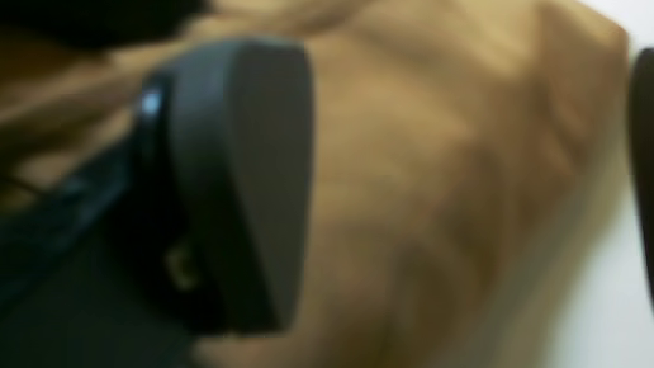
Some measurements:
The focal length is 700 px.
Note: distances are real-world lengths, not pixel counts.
Q: distance between the point at (364, 264) and the point at (430, 293)? Reply in plain English.
Answer:
From the point at (364, 264) to the point at (430, 293) it is 2 centimeters.
In three-dimensional space, how far apart are the point at (441, 240) and the point at (598, 60)? Reply in plain English.
Answer:
From the point at (441, 240) to the point at (598, 60) it is 7 centimeters.
Is it the case that the point at (441, 240) lies farther from the camera than the point at (180, 281)? Yes or no?
Answer:
Yes
Could you estimate how far the point at (598, 60) is from the camera? Reply in plain English.
Answer:
In this image, the depth of the point at (598, 60) is roughly 19 centimeters.
How far from the camera would you say the point at (364, 264) is? Reply in plain English.
Answer:
The point at (364, 264) has a depth from the camera of 19 centimeters.
If you measured straight from the point at (347, 246) to the point at (455, 345) with a ruler, what would you get? Reply in plain English.
Answer:
As the crow flies, the point at (347, 246) to the point at (455, 345) is 5 centimeters.
